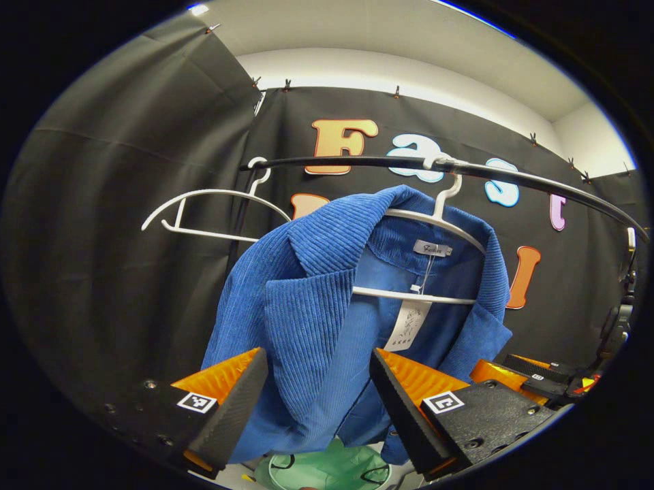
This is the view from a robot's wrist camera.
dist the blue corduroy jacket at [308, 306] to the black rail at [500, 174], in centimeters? Around 24.9 centimeters, point to point.
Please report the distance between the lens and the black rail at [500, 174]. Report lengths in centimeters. The depth is 17.1 centimeters.
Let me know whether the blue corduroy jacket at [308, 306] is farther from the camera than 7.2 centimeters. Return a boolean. True
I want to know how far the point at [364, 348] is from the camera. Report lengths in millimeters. Approximately 221 millimeters.
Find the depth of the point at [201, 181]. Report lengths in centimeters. About 71.8 centimeters.
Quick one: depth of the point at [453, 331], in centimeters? The depth is 23.3 centimeters.
